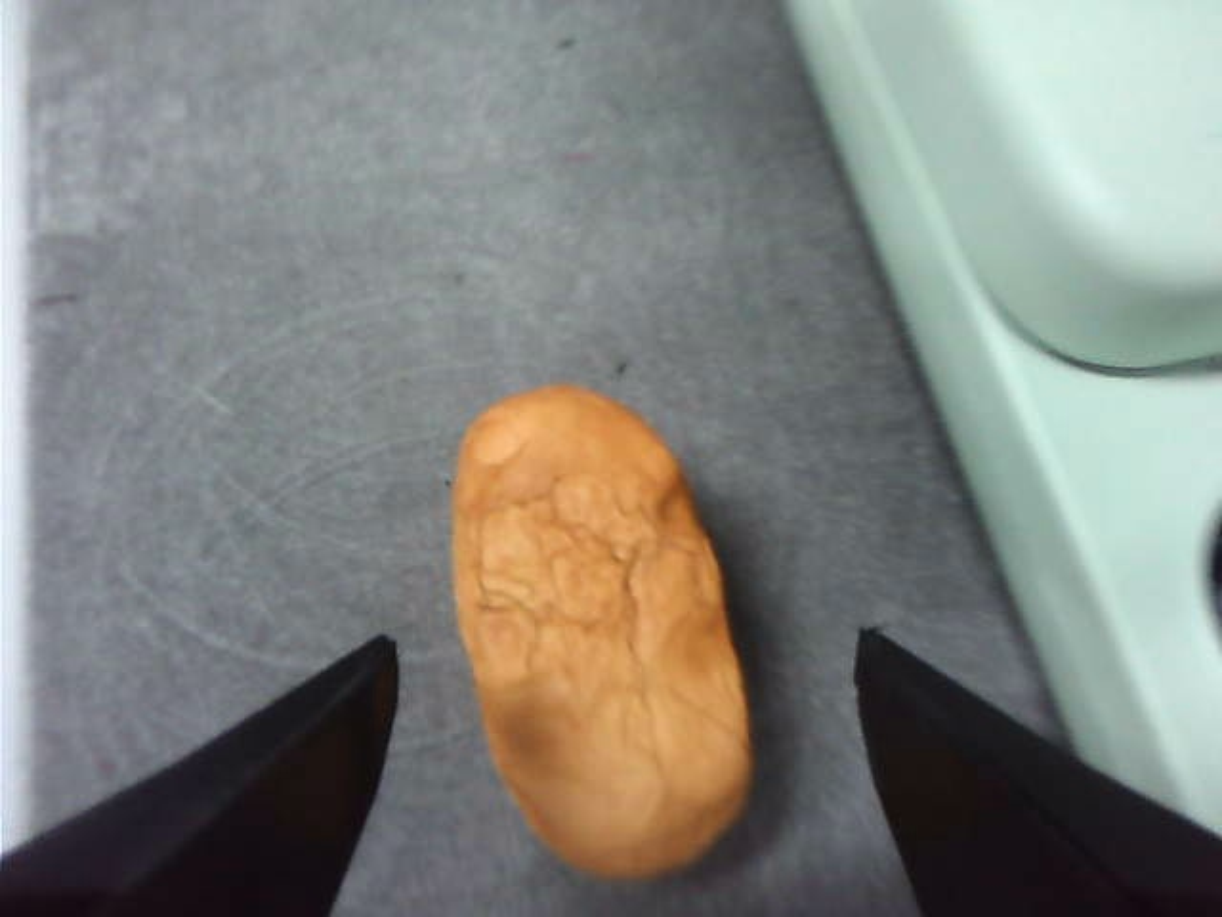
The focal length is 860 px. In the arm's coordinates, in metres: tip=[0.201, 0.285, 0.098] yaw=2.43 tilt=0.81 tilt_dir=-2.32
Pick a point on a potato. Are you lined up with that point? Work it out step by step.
Potato: pixel (596, 619)
Where the gripper would land if lowered vertically: (624, 694)
Gap right in the image ≈ -0.004 m
Gap up in the image ≈ 0.012 m
Image right, in the arm's axes = (cos(yaw), sin(yaw)) = (cos(2.43), sin(2.43)) = (-0.757, 0.653)
Image up, in the arm's axes = (-sin(yaw), cos(yaw)) = (-0.653, -0.757)
Move = gap right * image right + gap up * image up = -0.004 * (-0.757, 0.653) + 0.012 * (-0.653, -0.757) = (-0.005, -0.012) m
New position = tip + move = (0.201, 0.285) + (-0.005, -0.012) = (0.196, 0.273) m
Distance to move = sqrt((-0.005)^2 + (-0.012)^2) = 0.013 m
Lined up (within 0.02 m)? 0.013 < 0.02, so yes
